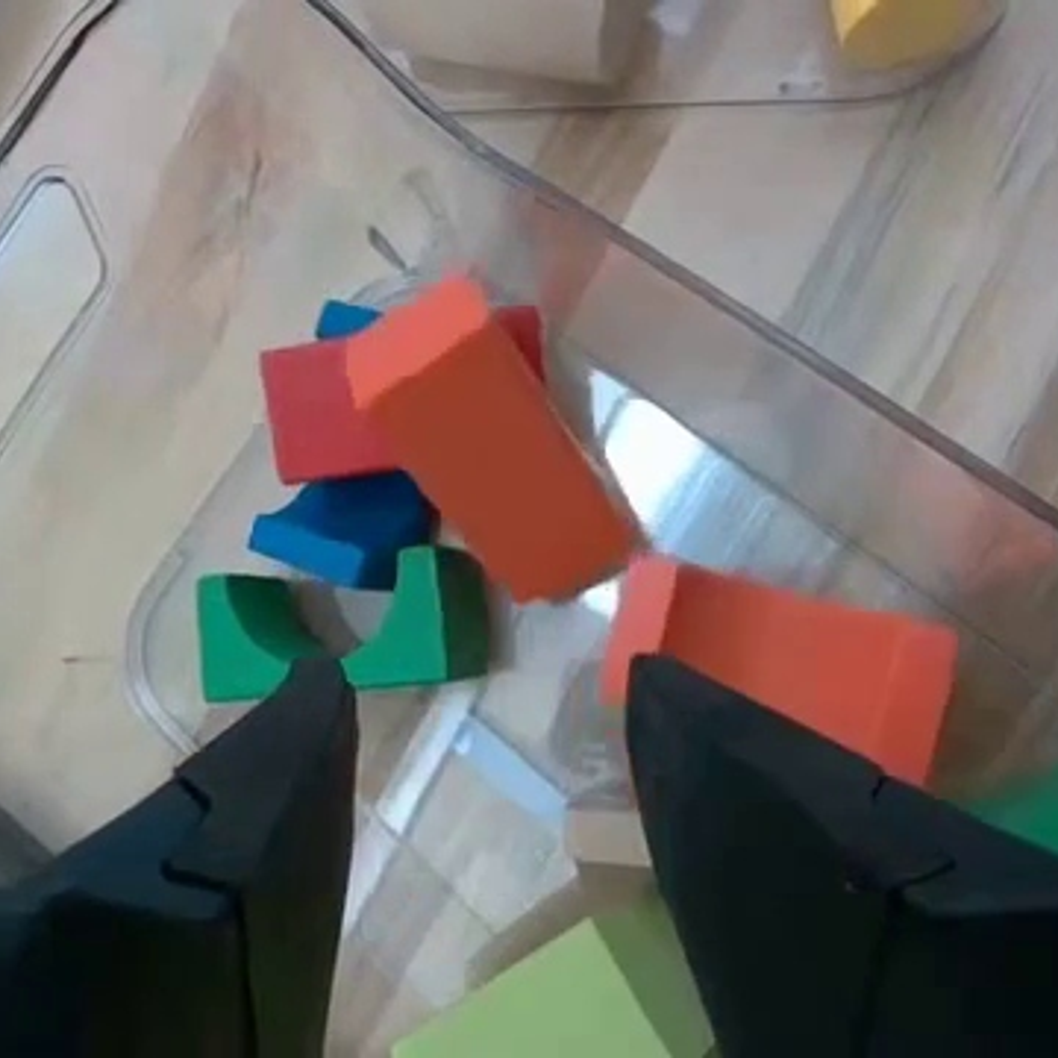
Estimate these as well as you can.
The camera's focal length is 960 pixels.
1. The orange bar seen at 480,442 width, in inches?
1.2 inches
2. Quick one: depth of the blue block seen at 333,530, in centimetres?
21.4 centimetres
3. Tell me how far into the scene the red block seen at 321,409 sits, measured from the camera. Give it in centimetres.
21.0 centimetres
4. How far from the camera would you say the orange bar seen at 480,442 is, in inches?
7.7 inches
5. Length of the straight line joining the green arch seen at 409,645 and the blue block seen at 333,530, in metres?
0.031 metres
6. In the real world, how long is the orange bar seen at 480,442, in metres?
0.076 metres
